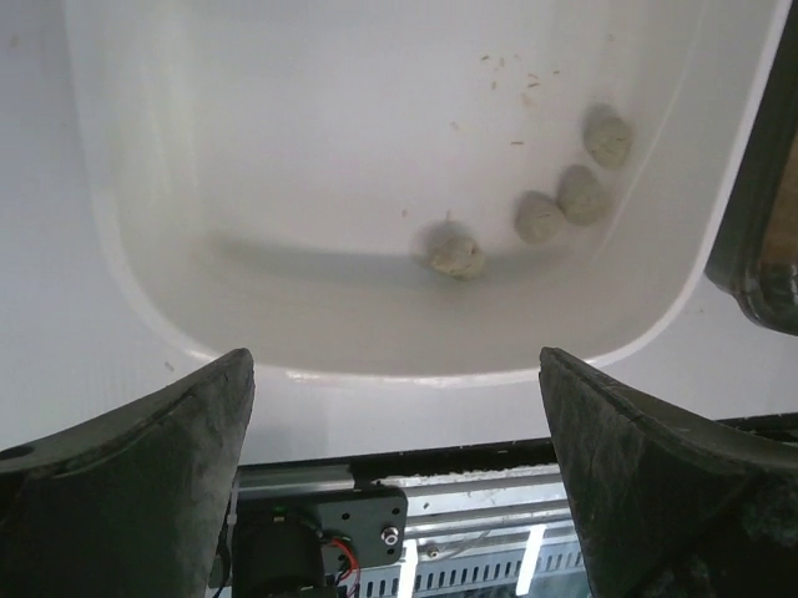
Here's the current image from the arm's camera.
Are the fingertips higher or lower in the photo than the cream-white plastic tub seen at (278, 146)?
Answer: lower
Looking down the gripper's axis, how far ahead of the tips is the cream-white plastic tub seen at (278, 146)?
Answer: 17.3 cm
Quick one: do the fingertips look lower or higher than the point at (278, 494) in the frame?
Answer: higher
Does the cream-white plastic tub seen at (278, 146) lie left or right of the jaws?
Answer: left
